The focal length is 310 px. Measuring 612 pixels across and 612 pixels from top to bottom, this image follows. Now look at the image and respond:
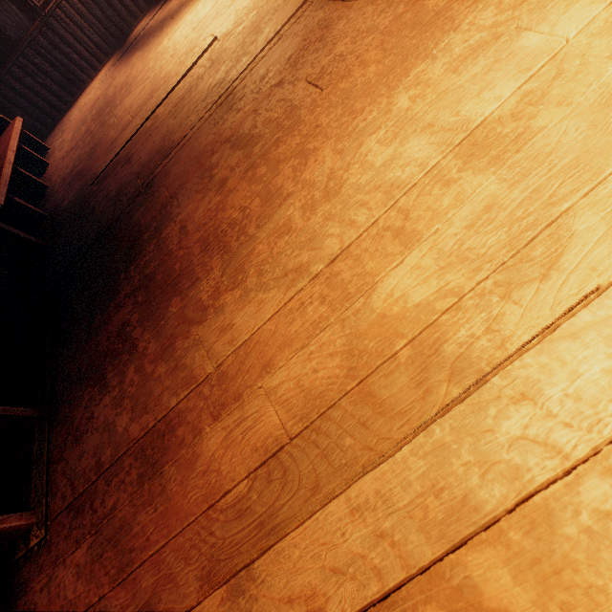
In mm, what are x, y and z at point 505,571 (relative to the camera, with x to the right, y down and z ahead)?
(471, 626, 722)

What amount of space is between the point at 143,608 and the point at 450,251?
1.74 m

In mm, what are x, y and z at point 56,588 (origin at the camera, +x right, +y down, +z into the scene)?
(-1147, 1301, 1409)

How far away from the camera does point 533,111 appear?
1.11 meters

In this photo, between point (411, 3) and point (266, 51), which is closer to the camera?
point (411, 3)

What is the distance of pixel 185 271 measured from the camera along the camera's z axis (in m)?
1.82

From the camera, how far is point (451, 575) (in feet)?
2.51

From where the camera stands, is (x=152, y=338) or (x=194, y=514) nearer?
(x=194, y=514)

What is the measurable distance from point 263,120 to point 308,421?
189cm

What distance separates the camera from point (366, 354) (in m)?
1.08

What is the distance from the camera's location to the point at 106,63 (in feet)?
17.4

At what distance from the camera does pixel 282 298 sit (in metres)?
1.37

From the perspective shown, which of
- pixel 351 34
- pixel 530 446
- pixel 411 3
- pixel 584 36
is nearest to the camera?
pixel 530 446

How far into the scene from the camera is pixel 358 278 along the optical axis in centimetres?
121

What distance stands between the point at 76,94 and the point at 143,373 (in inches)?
250

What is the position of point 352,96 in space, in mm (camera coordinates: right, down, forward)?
(250, -1131, 1648)

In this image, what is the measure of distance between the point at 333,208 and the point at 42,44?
658 centimetres

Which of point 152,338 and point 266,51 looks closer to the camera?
point 152,338

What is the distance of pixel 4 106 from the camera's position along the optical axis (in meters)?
5.12

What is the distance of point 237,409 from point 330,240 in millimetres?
826

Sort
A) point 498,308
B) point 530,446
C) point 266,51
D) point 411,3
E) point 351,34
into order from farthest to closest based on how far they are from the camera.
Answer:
point 266,51 → point 351,34 → point 411,3 → point 498,308 → point 530,446

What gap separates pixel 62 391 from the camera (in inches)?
79.7

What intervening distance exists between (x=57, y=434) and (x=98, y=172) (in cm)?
274
